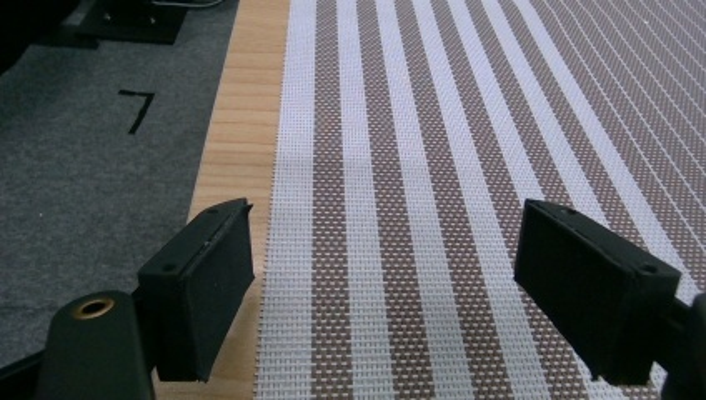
The spot at (215, 265) is at a depth of 7.4cm.
The spot at (268, 324) is at a depth of 10.4cm.
The spot at (490, 234) is at a depth of 13.0cm.
